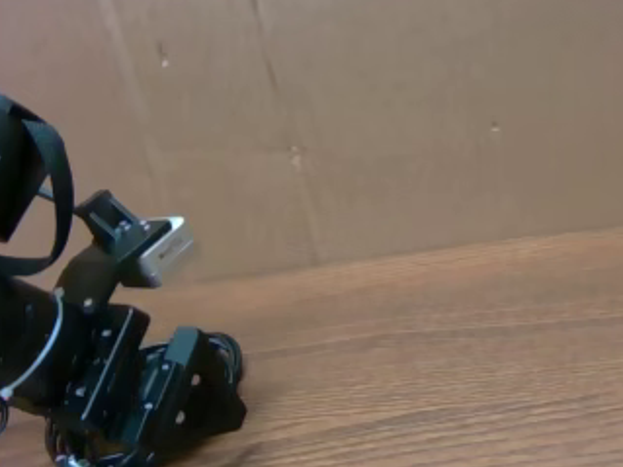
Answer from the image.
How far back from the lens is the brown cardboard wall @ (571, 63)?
534 millimetres

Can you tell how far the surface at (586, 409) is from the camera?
354 millimetres

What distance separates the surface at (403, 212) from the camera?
619 millimetres

